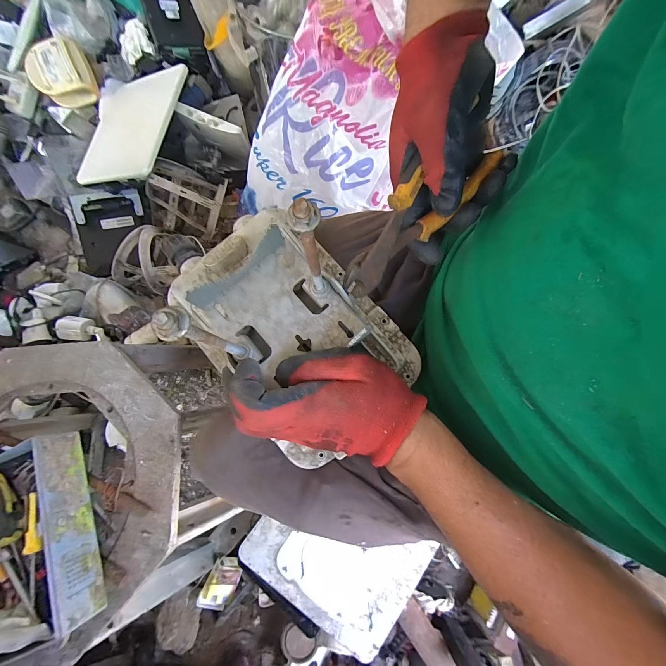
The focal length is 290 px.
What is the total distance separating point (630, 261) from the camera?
0.572 ft

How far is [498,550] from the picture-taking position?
0.653ft

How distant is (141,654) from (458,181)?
3.217ft

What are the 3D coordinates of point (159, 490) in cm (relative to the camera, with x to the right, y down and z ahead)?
(-22.8, 20.7, 38.4)

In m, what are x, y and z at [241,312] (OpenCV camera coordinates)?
(-0.080, -0.018, 0.255)

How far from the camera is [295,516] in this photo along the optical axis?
0.974ft

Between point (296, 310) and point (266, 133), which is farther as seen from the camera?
point (266, 133)

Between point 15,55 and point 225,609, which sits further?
point 15,55

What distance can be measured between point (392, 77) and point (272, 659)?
113.1 centimetres

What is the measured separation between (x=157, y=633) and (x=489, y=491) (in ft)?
2.73

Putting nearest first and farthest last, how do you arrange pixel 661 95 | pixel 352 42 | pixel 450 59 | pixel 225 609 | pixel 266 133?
1. pixel 661 95
2. pixel 450 59
3. pixel 352 42
4. pixel 266 133
5. pixel 225 609

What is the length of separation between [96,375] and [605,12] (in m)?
1.40

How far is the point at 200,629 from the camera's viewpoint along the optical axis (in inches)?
25.49

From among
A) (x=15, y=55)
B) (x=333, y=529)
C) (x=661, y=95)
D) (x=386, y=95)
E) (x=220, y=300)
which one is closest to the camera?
(x=661, y=95)

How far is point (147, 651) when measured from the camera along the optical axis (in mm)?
599

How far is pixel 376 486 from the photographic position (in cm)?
29.1

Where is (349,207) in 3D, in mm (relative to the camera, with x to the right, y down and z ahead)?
(33, -256, 597)

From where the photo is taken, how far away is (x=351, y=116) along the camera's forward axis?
484mm

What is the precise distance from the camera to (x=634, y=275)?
0.571 ft

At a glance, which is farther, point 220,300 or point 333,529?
point 333,529

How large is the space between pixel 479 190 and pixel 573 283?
0.373 ft

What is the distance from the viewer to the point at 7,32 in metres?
0.85

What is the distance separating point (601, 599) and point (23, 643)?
51.2 centimetres
